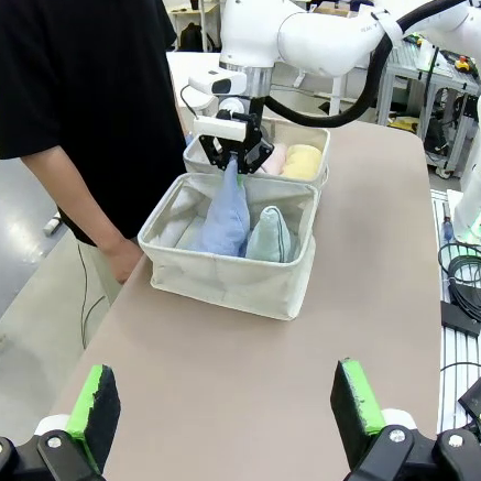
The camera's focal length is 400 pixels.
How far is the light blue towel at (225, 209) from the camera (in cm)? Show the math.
Real size ≈ 7.5 cm
Edge pixels: (211, 203), (249, 221)
Apparent size = √((249 − 211)² + (221 − 203)²) = 42 px
Depth = focal length × real size / apparent size = 400 × 7.5 / 42 = 71.4 cm
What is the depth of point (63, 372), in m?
1.598
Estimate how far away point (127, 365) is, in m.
0.633
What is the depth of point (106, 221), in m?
0.807
